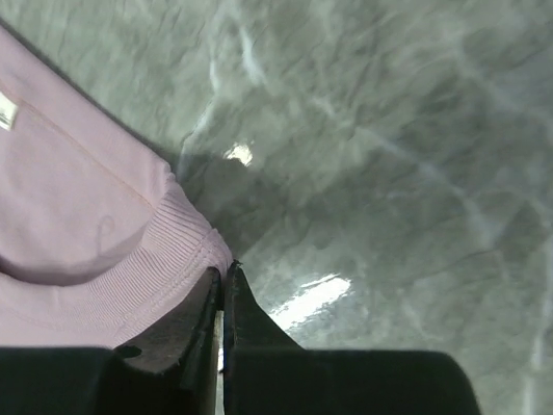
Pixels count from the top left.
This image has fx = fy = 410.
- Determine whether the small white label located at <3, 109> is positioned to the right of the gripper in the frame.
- no
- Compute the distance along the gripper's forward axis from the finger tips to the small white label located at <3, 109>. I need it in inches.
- Roughly 3.2in.
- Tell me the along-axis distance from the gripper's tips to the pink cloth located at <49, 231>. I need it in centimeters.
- I'd say 4.7cm.
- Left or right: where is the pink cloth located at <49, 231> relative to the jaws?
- Pretty sure it's left.
